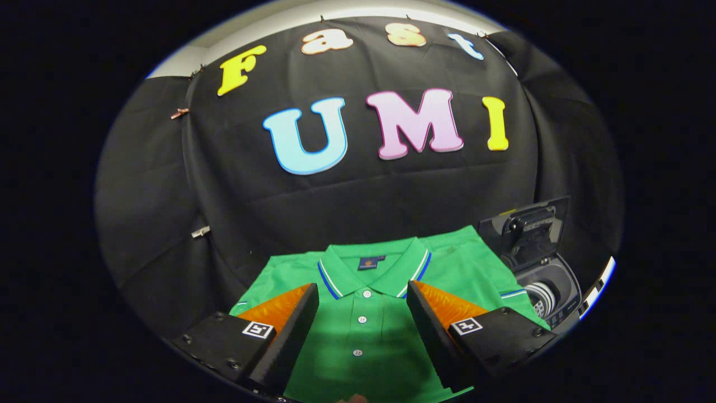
<question>the green polo shirt at (368,313) vs the small dark neck label at (371,263), which is further away</question>
<answer>small dark neck label</answer>
<question>point (475,262) vs point (421,192), which is further away</question>
<answer>point (421,192)</answer>
<question>point (226,174) vs point (388,312), which is further away</question>
<answer>point (226,174)</answer>
<question>point (495,144) vs point (497,206), which is further away</question>
<answer>point (497,206)</answer>
